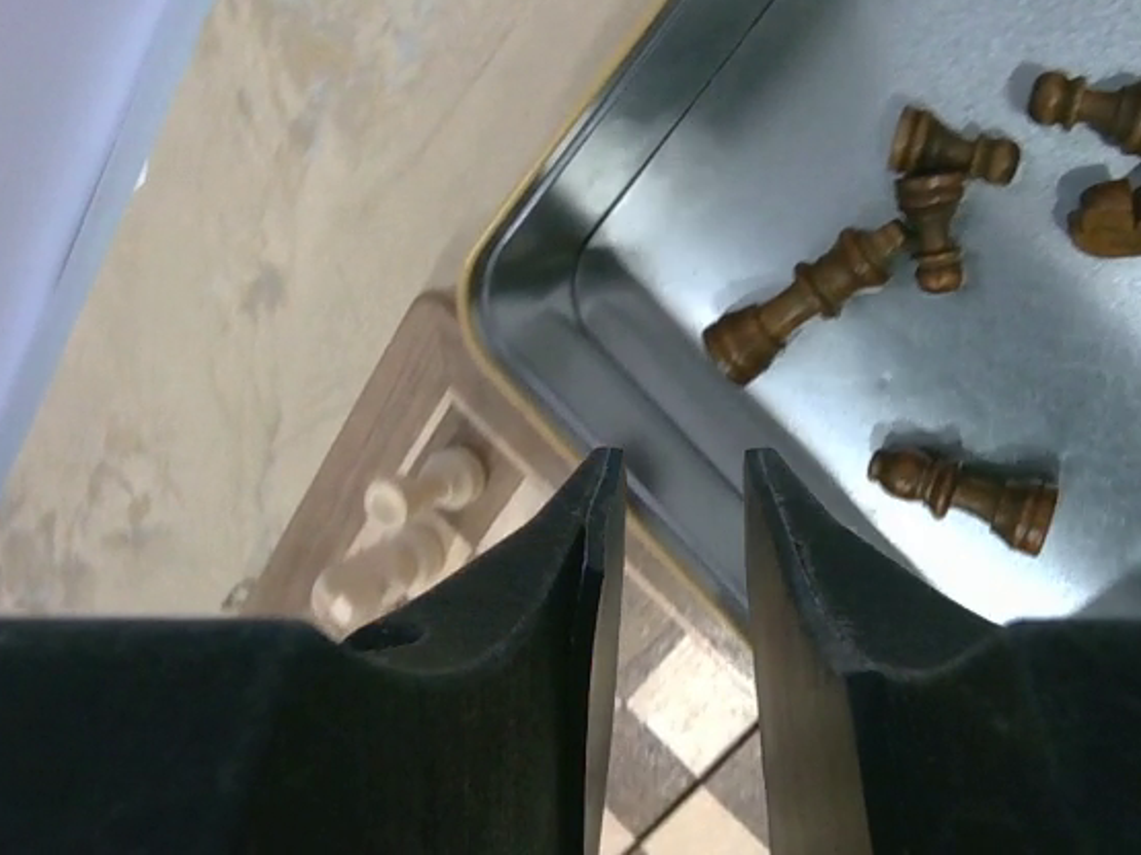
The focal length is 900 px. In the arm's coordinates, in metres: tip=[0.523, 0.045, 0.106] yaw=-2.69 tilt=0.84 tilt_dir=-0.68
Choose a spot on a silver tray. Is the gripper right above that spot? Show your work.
Silver tray: pixel (1121, 364)
Where the gripper would land: (833, 389)
Error right in the picture: about 0.066 m
Error up in the picture: about 0.009 m
Picture right, in the arm's axes = (cos(yaw), sin(yaw)) = (cos(-2.69), sin(-2.69)) = (-0.900, -0.436)
Picture up, in the arm's axes = (-sin(yaw), cos(yaw)) = (0.436, -0.900)
Move = error right * picture right + error up * picture up = 0.066 * (-0.900, -0.436) + 0.009 * (0.436, -0.900) = (-0.055, -0.037) m
Target = tip + move = (0.523, 0.045) + (-0.055, -0.037) = (0.468, 0.008) m
Distance to move = sqrt((-0.055)^2 + (-0.037)^2) = 0.066 m
Lined up (within 0.02 m)? 0.066 >= 0.02, so no
